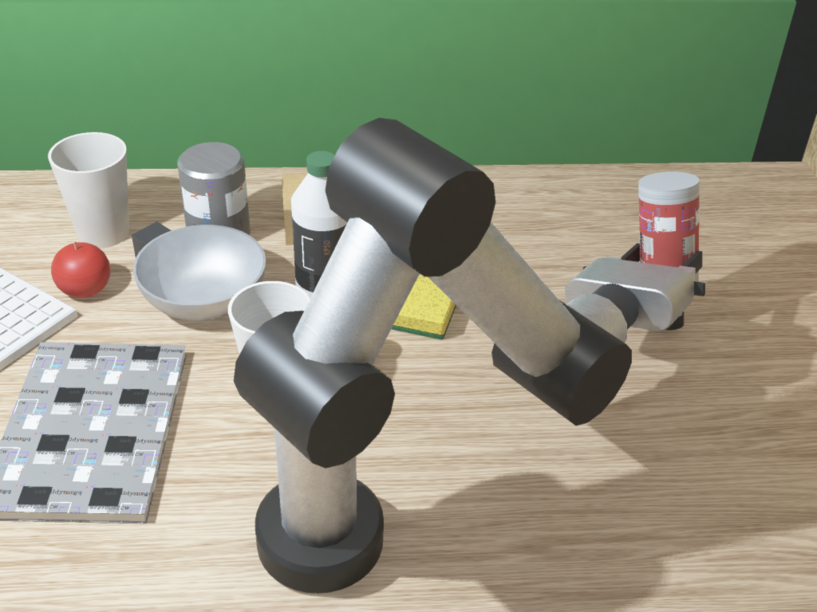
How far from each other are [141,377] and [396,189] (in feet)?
1.464

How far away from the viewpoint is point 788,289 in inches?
47.00

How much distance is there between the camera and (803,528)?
0.934 metres

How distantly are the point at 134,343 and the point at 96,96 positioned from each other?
0.548 metres

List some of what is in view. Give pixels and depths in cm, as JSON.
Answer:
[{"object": "can", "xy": [214, 186], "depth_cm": 115.0}, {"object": "bottle", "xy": [668, 221], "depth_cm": 105.4}]

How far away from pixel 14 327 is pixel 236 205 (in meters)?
0.272

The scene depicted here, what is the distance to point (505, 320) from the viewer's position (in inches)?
32.21

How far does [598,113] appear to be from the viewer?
156.7cm

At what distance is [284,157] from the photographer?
1580mm

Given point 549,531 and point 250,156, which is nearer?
point 549,531

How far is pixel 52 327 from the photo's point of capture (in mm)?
1094

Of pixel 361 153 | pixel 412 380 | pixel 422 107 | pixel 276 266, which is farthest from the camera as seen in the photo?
pixel 422 107

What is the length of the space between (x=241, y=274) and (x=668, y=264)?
0.464m

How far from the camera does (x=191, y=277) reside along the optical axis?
1171 mm

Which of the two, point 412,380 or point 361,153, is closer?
point 361,153

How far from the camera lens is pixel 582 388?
34.29 inches

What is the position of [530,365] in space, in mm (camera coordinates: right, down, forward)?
(102, 50, 872)

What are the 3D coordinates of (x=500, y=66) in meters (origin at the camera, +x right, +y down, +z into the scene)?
(0.133, -0.346, 1.505)
